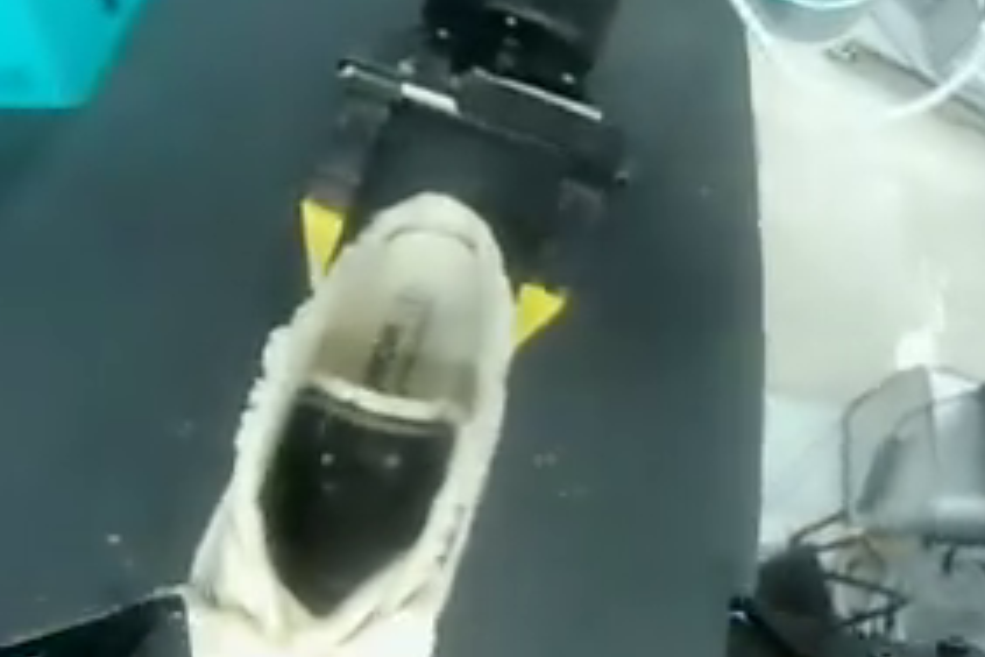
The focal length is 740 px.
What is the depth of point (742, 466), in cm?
33.7
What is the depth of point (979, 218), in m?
1.453
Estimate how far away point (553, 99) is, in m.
0.293
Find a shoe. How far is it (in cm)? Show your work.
Pixel: (330, 557)
Endpoints: (230, 483), (462, 548)
Size in the image = sqrt((462 - 230)**2 + (548 - 483)**2) = 241 px
Actual size ~ 7.4 cm
Depth = focal length * actual size / size in the image = 740 * 7.4 / 241 = 22.7 cm
